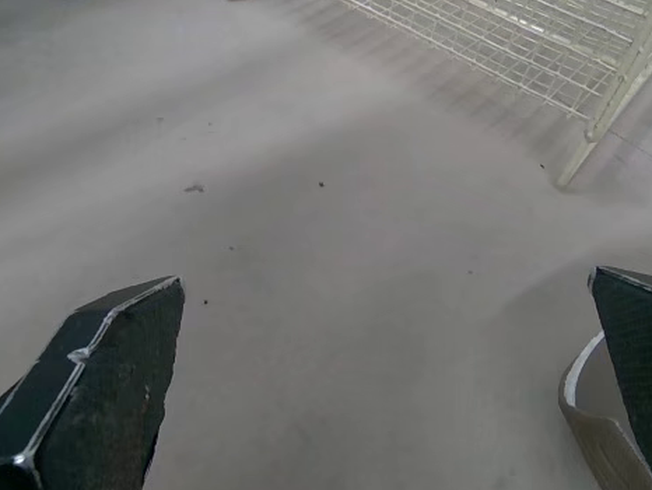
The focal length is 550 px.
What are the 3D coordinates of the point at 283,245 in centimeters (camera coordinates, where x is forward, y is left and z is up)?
(22.3, 1.7, 0.0)

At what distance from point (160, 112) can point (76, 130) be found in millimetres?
39

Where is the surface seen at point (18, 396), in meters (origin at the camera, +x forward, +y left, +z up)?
(0.063, 0.035, -0.017)

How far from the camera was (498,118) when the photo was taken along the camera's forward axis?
0.929 feet

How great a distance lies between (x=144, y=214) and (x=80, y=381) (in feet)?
0.56

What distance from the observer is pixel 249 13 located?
1.088 feet

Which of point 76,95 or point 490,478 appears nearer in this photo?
point 490,478

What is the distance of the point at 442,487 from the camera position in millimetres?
171

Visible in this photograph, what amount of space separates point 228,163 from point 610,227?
0.577ft

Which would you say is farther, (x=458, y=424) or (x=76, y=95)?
(x=76, y=95)

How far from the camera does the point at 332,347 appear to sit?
197 millimetres

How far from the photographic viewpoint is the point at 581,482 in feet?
0.57

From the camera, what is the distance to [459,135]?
274 mm

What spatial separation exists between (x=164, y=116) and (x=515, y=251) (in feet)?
0.58

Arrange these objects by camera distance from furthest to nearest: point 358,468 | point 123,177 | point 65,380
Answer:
1. point 123,177
2. point 358,468
3. point 65,380

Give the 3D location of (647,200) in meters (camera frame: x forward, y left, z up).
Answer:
(0.254, -0.153, 0.021)

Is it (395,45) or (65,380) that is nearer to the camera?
(65,380)

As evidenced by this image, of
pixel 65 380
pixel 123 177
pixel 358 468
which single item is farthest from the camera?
pixel 123 177

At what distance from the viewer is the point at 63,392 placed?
0.207 ft

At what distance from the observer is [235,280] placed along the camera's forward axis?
212mm

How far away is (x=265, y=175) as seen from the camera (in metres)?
0.25

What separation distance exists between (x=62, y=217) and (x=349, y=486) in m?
0.15

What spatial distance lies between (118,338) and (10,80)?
258mm
